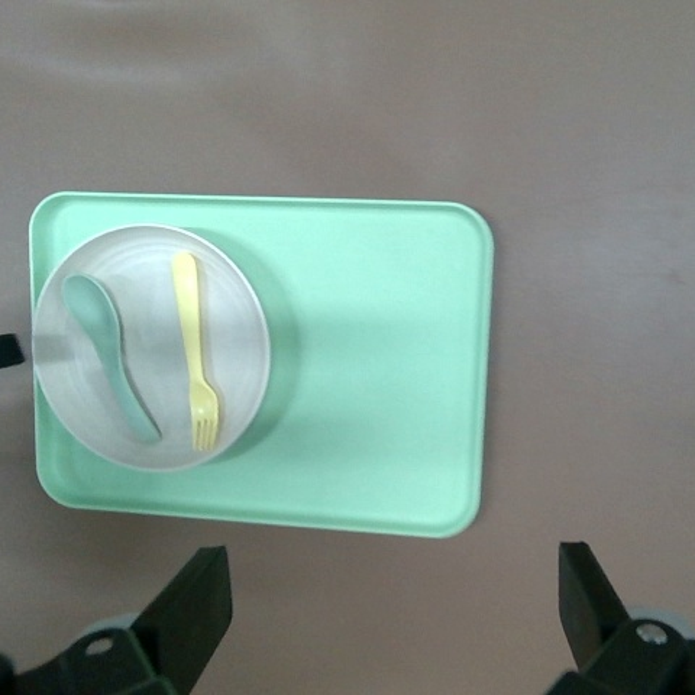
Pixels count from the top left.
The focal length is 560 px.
Q: Are the jaws nearer the grey-green spoon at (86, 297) or the light-green tray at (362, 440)?
A: light-green tray
Q: left/right distance from the fingertips to the fork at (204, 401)
In centimetres, please. Digits only. Count left as positive.
A: +17.3
Q: How far forward along the tool axis does the fork sit relative to the gripper's fingertips in centimetres? Digits only.
A: 29.6
